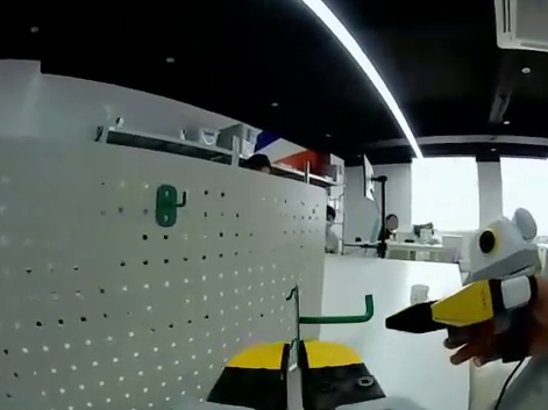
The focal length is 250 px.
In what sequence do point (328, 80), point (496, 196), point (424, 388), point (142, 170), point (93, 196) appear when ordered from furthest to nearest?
point (496, 196) > point (328, 80) > point (424, 388) > point (142, 170) > point (93, 196)

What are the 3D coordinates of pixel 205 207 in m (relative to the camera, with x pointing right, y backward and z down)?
(-0.082, -0.285, 0.002)

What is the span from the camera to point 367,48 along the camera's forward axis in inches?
85.44

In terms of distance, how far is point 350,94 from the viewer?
10.176 ft

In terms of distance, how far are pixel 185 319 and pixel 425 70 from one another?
3.43 metres

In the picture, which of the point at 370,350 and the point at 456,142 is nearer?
the point at 370,350

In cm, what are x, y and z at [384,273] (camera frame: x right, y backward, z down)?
(65.1, -130.7, 39.8)

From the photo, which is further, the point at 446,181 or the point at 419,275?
the point at 446,181

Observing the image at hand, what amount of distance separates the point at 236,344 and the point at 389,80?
3.42 meters

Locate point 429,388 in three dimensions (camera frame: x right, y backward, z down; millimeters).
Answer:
(280, -283, 328)

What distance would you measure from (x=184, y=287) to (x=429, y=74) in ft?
11.48

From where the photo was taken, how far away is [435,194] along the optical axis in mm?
4671

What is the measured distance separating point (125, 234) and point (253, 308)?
0.710 ft

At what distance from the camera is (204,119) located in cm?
304.4

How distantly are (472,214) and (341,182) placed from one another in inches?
124.36

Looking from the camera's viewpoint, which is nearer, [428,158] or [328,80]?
[328,80]

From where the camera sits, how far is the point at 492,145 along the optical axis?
3.68 meters

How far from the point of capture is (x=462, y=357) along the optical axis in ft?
0.48

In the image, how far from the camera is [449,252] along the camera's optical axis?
3013 millimetres

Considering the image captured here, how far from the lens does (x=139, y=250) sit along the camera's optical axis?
22.0 centimetres

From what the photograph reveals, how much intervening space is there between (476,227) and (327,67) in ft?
15.08

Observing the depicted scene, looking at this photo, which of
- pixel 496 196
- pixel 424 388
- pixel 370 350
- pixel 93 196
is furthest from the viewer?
pixel 496 196

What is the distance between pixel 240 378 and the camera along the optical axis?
2.71 inches
